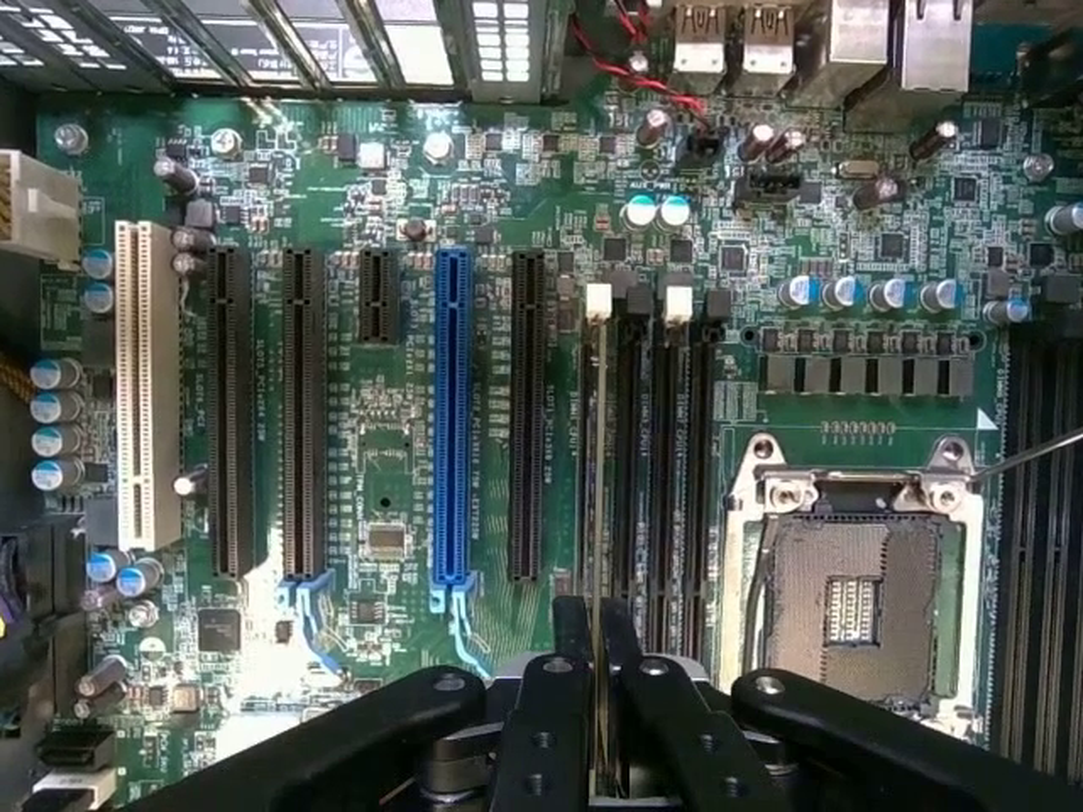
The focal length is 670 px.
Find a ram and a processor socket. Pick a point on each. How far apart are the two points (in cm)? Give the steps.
Ram: pixel (594, 459), depth: about 18.9 cm
Processor socket: pixel (855, 594), depth: about 19.2 cm
Offset in the image plane: about 8.6 cm
Depth offset = 19.2 - 18.9 = 0.3 cm
Distance = sqrt(offset in the image plane^2 + depth offset^2) = sqrt(8.6^2 + 0.3^2) = 8.6 cm
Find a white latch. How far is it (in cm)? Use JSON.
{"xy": [598, 300], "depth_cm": 17.0}
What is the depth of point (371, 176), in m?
0.18
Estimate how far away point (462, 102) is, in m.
0.19
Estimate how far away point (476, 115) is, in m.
0.18
